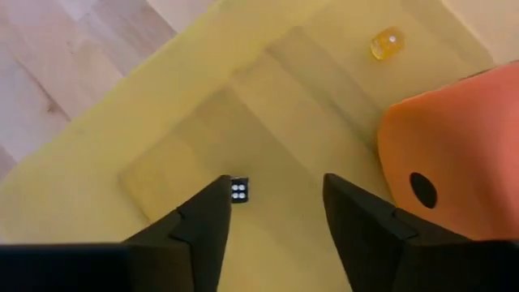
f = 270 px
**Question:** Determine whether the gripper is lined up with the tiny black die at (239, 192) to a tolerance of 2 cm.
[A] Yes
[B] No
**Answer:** [B]

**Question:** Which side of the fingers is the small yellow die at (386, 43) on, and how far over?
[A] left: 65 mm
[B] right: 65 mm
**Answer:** [B]

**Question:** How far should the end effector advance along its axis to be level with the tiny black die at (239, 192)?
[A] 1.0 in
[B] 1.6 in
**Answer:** [B]

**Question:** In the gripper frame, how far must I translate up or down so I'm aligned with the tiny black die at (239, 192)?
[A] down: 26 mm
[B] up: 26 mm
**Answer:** [A]

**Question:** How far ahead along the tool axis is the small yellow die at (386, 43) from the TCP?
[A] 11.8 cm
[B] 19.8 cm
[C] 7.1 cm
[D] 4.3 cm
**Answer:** [C]

